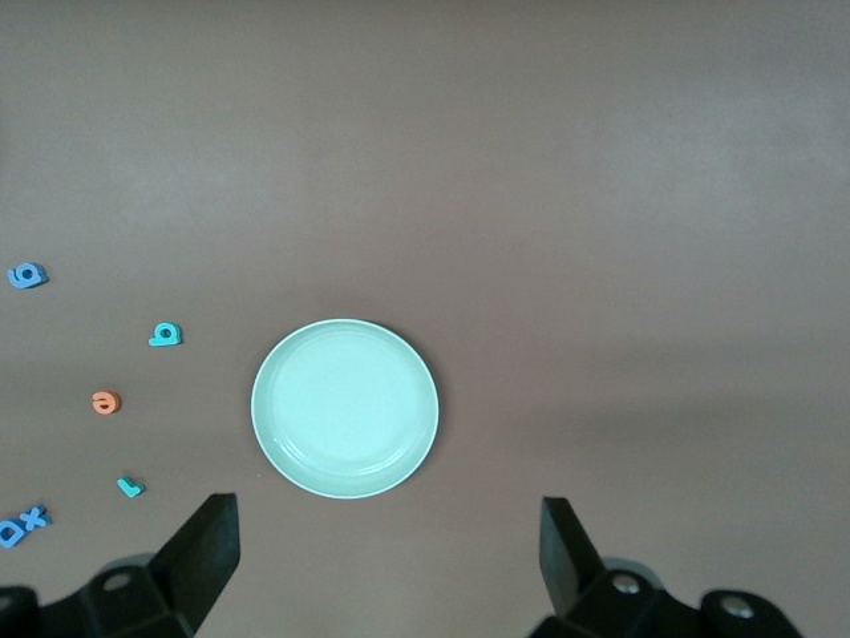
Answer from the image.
is the pale mint-green plate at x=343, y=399 more right than the gripper fingers -> No
Does the TCP fall short of the pale mint-green plate after 90 cm along its heading? -> No
